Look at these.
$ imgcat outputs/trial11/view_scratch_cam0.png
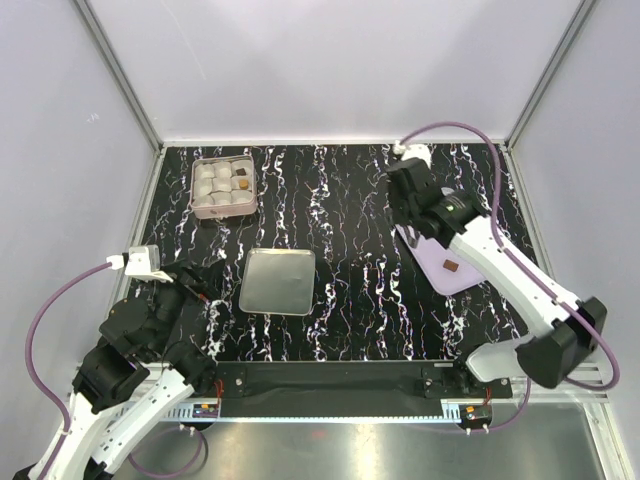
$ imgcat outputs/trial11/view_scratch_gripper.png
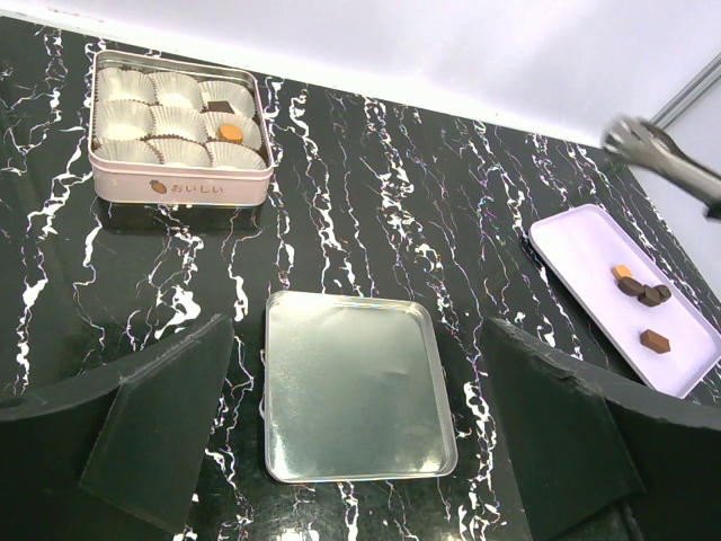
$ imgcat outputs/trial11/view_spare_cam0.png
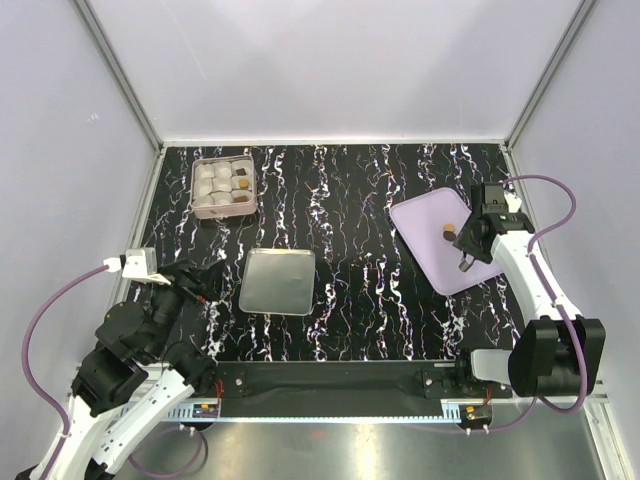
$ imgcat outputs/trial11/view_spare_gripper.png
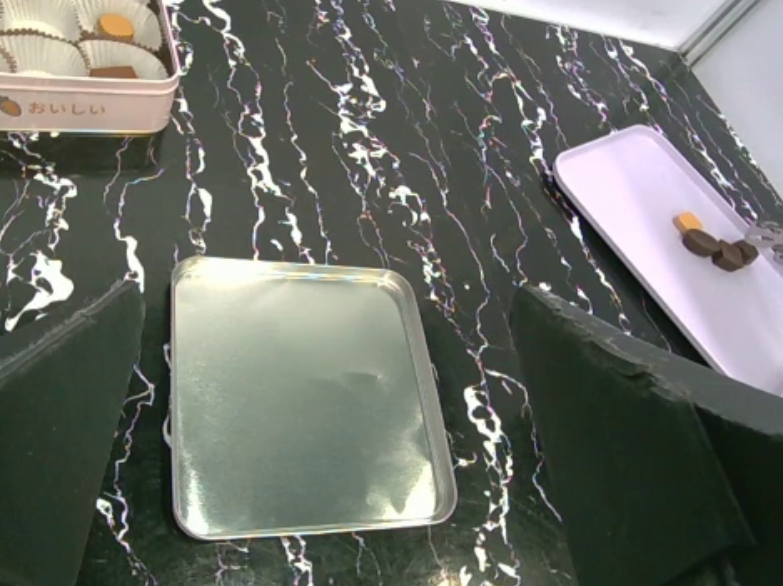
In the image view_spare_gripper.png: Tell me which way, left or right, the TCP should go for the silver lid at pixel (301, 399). left
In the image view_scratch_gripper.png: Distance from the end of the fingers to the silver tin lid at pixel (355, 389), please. about 29.9cm
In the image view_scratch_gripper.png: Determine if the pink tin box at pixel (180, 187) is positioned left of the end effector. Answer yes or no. yes
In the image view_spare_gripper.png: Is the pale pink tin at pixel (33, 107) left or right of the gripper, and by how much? left: 21.5cm
